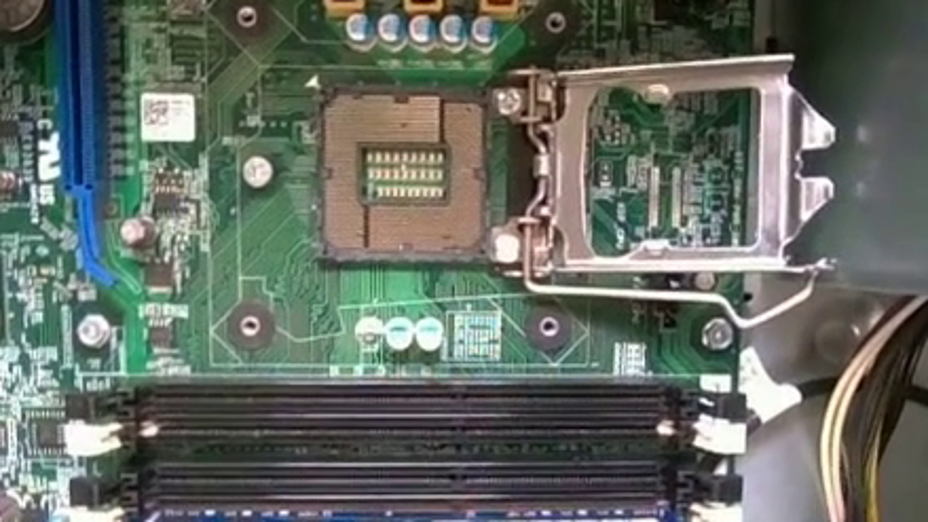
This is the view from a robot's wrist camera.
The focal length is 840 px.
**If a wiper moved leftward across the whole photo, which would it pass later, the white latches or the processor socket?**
The processor socket.

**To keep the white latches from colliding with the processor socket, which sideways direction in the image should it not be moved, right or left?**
Left.

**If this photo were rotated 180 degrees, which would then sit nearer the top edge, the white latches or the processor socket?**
The white latches.

